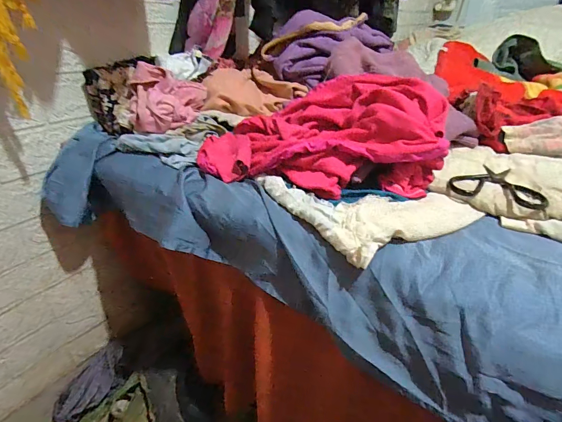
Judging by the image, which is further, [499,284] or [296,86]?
[296,86]

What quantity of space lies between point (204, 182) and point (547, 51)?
5.628 ft

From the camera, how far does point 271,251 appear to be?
471 millimetres

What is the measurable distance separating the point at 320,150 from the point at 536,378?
358 millimetres

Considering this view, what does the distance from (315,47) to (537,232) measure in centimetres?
55.1

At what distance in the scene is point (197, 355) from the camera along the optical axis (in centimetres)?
76.6

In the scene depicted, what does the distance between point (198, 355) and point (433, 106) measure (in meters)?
0.673

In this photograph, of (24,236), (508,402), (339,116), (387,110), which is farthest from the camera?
(24,236)

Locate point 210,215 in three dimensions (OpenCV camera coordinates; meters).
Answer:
(-0.100, 0.006, 0.495)

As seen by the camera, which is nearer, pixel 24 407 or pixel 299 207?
pixel 299 207

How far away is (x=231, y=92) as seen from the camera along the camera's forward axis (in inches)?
28.47

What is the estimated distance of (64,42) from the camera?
59.1 cm

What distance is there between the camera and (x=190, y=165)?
58.2 cm

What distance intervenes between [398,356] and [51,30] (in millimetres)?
705

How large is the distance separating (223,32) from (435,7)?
205.2cm

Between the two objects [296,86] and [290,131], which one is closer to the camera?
[290,131]

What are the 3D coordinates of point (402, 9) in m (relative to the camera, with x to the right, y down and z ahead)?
(0.751, -1.240, 2.094)

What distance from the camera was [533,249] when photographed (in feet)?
1.399

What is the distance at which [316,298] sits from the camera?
0.442 metres

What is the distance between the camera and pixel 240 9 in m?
0.787

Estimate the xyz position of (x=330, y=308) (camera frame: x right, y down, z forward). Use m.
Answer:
(0.063, 0.123, 0.434)

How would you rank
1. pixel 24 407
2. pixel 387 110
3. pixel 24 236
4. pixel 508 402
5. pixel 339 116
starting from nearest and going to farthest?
pixel 508 402 → pixel 387 110 → pixel 339 116 → pixel 24 236 → pixel 24 407

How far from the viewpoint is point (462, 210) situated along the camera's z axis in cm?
48.3
